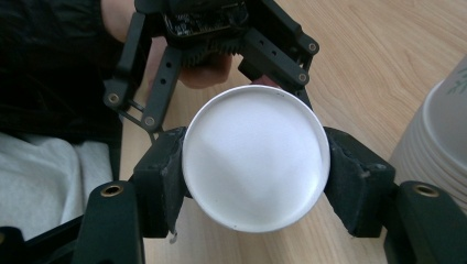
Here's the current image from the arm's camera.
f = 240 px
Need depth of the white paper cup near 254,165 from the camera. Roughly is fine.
3 in
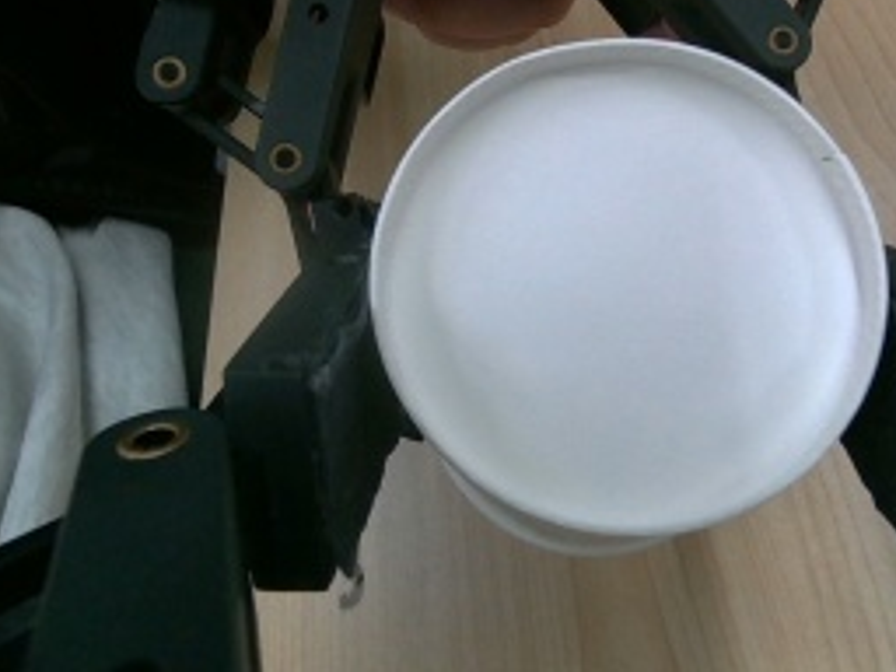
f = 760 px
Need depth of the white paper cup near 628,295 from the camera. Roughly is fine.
3 in
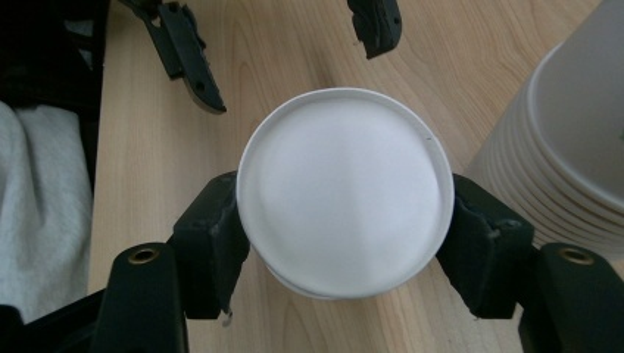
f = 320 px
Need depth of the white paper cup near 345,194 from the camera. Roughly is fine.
3 in
